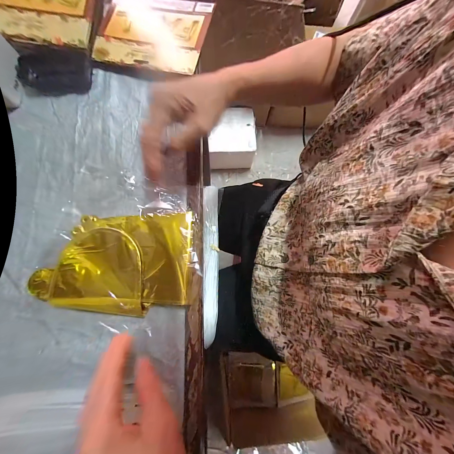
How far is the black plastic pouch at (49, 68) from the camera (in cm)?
35.7
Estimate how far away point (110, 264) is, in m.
0.292
